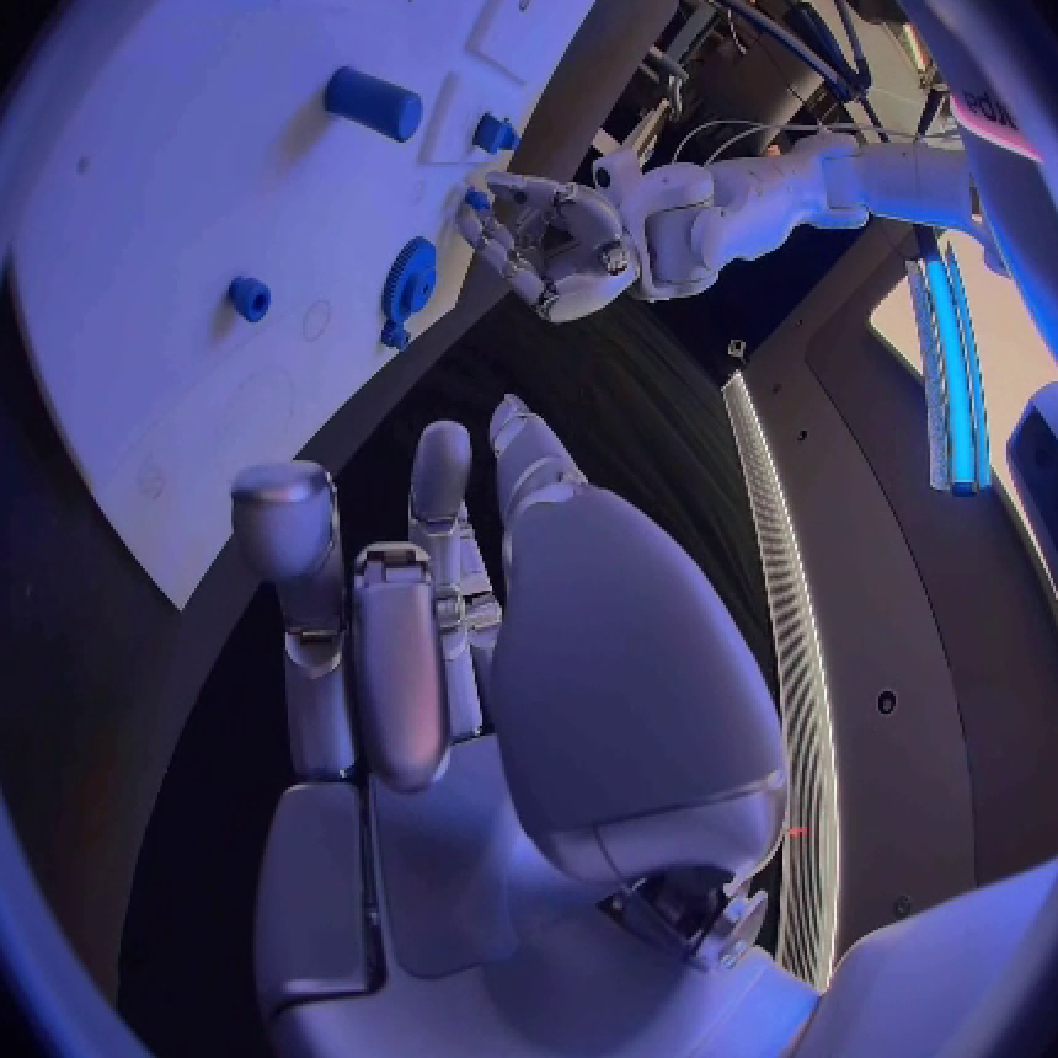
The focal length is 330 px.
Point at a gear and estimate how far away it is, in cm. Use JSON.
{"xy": [409, 279], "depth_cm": 22.2}
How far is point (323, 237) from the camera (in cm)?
12.6
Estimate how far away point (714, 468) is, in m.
1.92
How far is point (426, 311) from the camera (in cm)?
31.2
